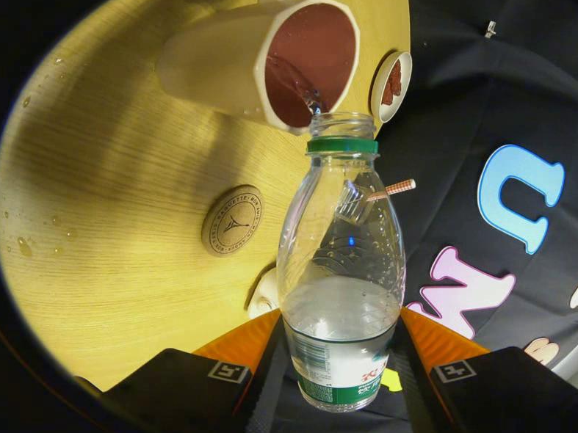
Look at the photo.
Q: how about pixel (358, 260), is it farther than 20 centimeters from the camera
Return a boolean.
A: False
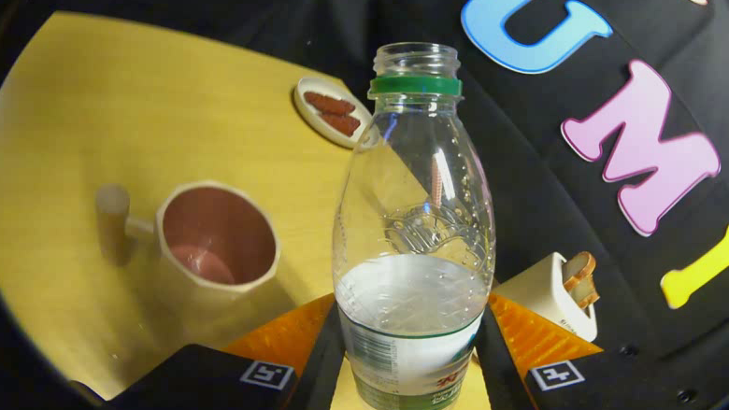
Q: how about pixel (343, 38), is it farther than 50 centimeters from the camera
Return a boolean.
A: True
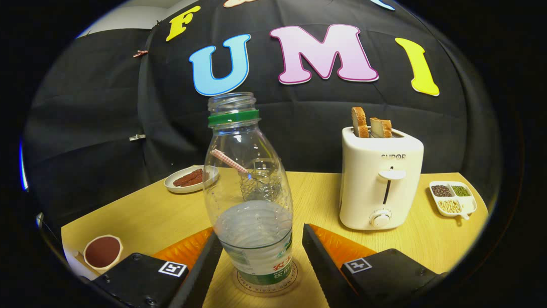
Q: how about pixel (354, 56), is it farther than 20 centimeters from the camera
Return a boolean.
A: True
